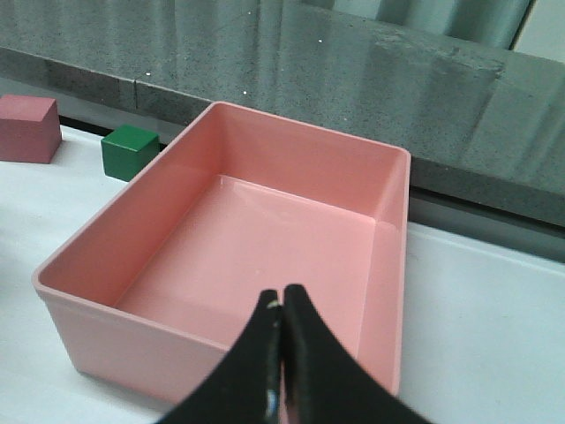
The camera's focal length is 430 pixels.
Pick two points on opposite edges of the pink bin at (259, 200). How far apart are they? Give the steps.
Actual size ≈ 25.3 cm
Opposite edges: (62, 246), (404, 262)
Apparent size = √((404 - 62)² + (262 - 246)²) = 342 px
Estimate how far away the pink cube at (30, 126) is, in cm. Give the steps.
Actual size ≈ 8.1 cm
Opposite edges: (30, 96), (30, 162)
Apparent size = 162 - 96 = 66 px
Depth = focal length · actual size / apparent size = 430 · 8.1 / 66 = 52.8 cm
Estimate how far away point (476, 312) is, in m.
0.452
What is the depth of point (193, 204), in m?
0.507
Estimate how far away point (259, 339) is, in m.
0.086
